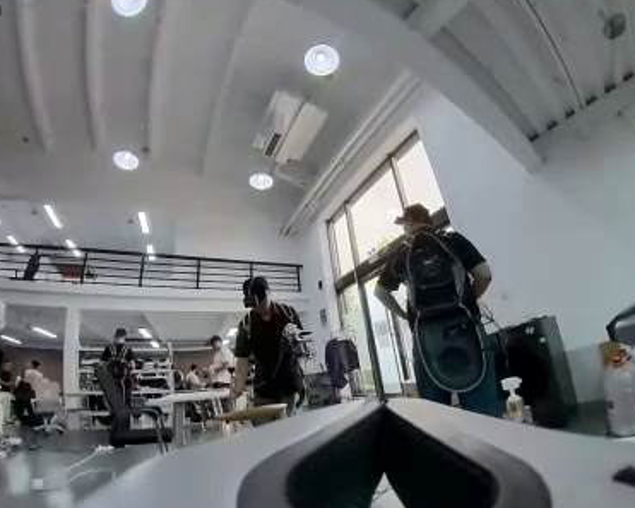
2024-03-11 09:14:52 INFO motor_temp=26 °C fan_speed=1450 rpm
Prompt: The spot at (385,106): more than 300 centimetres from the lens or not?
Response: yes

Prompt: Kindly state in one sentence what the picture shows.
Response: The picture shows several people in a large, bright workspace, viewed from a low camera with dark gripper jaws and a pale surface in the foreground.

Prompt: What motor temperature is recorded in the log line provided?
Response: The recorded motor temperature is 26 °C.

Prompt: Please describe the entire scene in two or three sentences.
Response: The photograph shows a spacious indoor workspace with white walls, a high ceiling with round lights, and a railed upper level. Two people wearing dark caps and dark tops stand near a tall window, and one of them carries a large backpack-like device. Further back, several other people are seen among tables, chairs and shelves.

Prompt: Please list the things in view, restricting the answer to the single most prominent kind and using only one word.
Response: People

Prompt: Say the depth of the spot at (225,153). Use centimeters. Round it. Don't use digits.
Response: six hundred ten centimetres

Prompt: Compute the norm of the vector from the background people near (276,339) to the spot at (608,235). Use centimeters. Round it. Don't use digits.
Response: three hundred eleven centimetres

